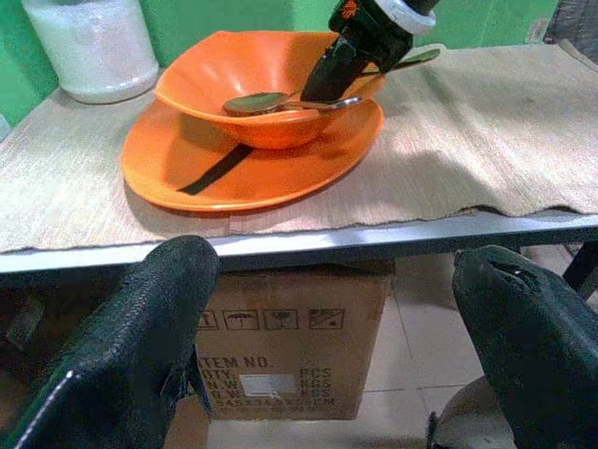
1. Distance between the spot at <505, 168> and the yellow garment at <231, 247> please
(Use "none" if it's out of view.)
none
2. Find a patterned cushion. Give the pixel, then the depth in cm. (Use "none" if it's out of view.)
none
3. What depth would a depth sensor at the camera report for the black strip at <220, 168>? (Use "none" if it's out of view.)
30.1 cm
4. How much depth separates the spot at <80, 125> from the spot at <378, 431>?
35.9 cm
